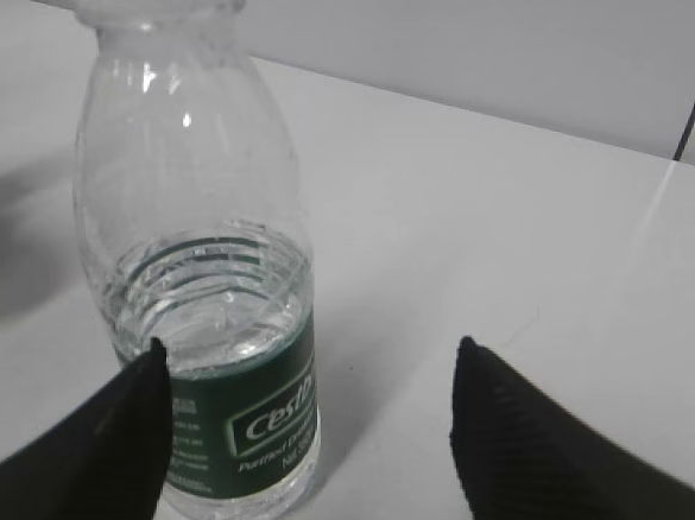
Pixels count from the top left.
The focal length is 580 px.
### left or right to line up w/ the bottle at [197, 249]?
left

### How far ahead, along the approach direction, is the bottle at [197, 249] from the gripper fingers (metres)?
0.037

